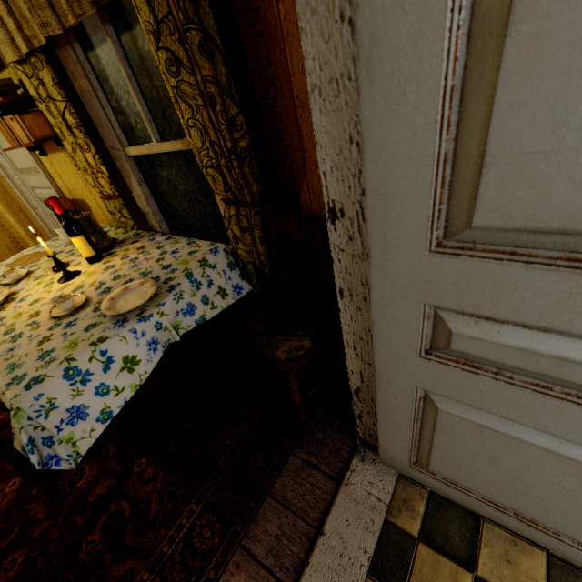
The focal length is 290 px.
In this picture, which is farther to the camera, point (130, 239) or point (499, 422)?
point (130, 239)

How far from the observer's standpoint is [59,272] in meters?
2.08

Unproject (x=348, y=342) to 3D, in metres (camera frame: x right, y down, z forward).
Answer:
(0.21, 0.19, 1.07)

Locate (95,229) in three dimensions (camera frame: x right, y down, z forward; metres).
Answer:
(-1.44, -0.45, 2.15)

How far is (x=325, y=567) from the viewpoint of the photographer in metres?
1.21

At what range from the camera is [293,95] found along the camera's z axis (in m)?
1.24

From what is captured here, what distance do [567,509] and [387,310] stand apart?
2.90ft

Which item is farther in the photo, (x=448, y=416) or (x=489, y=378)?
(x=448, y=416)

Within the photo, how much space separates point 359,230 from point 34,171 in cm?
444

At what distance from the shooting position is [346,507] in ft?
4.44

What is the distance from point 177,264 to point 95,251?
0.75 metres

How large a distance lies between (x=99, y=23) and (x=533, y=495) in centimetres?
296

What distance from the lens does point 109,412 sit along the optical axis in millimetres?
1355

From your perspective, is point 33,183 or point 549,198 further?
point 33,183

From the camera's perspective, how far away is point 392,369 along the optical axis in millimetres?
975

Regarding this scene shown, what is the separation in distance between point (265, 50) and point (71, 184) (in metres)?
2.79

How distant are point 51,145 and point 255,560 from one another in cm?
357

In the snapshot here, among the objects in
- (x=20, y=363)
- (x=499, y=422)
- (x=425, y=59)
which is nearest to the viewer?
(x=425, y=59)

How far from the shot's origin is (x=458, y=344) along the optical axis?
0.76m

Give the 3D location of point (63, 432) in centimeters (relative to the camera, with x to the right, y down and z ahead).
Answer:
(-96, 60, 123)

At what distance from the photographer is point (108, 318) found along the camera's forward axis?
4.83 feet

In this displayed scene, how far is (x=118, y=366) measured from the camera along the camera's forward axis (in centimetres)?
138

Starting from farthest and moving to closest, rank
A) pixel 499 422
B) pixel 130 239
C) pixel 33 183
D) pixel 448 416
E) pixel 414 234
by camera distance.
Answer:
pixel 33 183, pixel 130 239, pixel 448 416, pixel 499 422, pixel 414 234
